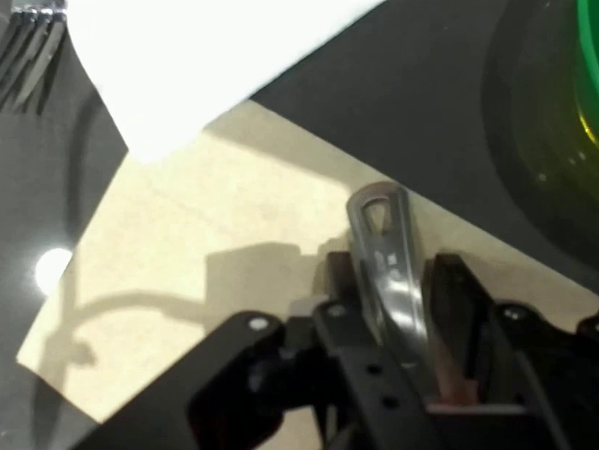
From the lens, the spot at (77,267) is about 0.21 meters away.
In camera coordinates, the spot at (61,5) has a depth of 0.22 meters.
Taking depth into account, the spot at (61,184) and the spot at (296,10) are 0.12 meters apart.
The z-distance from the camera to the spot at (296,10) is 0.20 meters.
